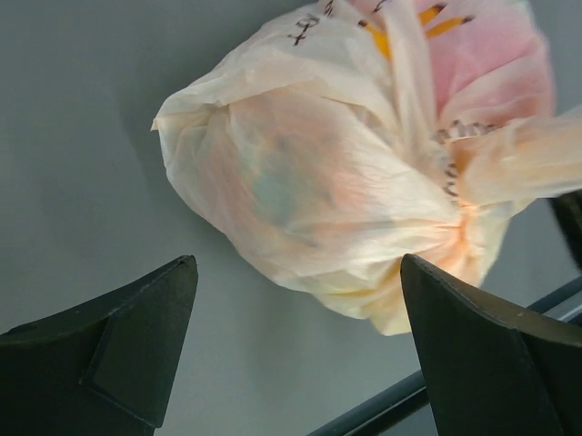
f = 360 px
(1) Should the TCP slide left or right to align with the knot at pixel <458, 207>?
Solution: right
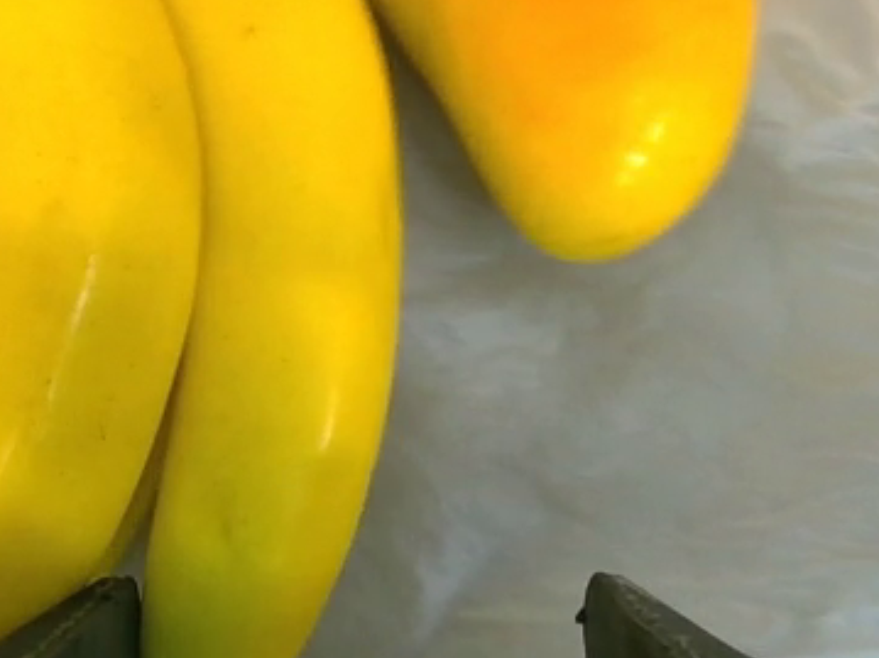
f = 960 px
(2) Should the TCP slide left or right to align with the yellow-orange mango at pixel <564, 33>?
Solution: right
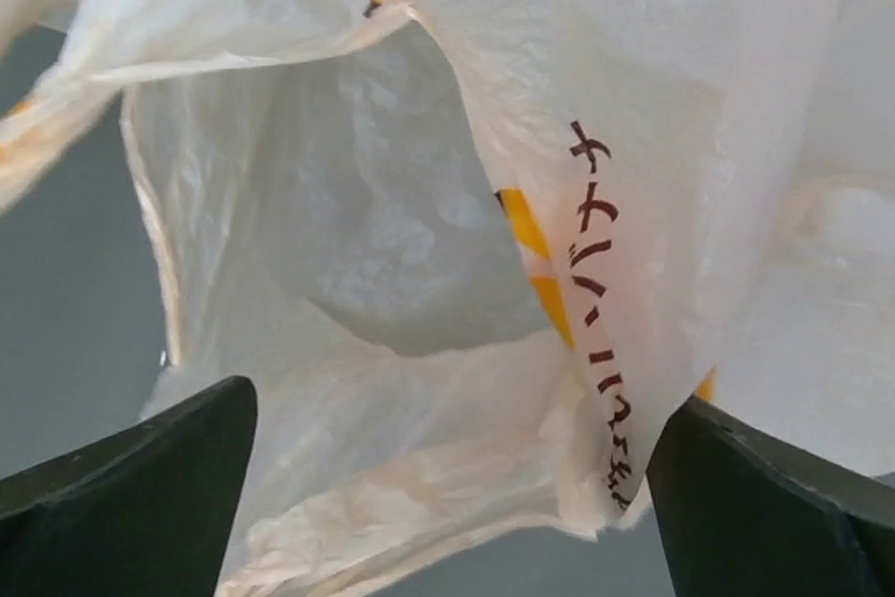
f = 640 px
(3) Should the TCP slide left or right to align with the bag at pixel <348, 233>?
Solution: left
